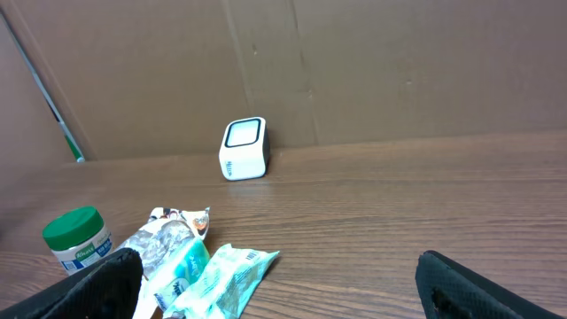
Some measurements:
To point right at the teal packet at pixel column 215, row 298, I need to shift 6 cm to the left and 17 cm down.
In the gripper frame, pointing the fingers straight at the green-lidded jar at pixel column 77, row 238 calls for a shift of 26 cm to the left and 17 cm down.
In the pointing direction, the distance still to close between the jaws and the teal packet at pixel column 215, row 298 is 12 cm.
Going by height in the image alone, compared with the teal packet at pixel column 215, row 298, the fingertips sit higher.
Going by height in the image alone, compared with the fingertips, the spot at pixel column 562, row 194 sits higher.
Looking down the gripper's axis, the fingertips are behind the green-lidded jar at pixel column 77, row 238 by 22 cm.
